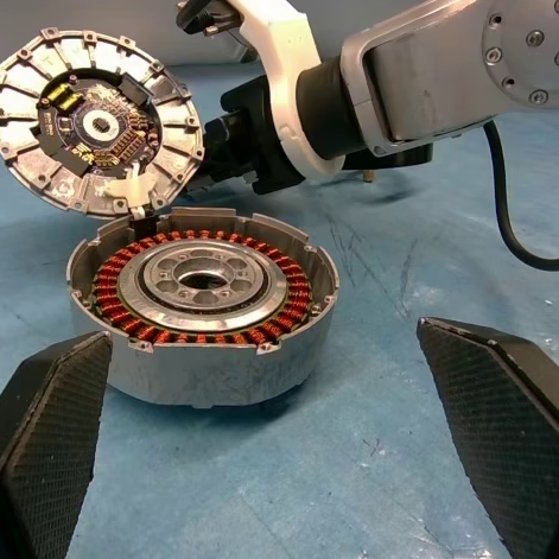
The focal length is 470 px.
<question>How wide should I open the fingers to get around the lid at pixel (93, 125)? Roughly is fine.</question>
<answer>About 8 cm.</answer>
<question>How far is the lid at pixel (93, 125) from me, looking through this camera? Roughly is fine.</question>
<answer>About 20 cm.</answer>
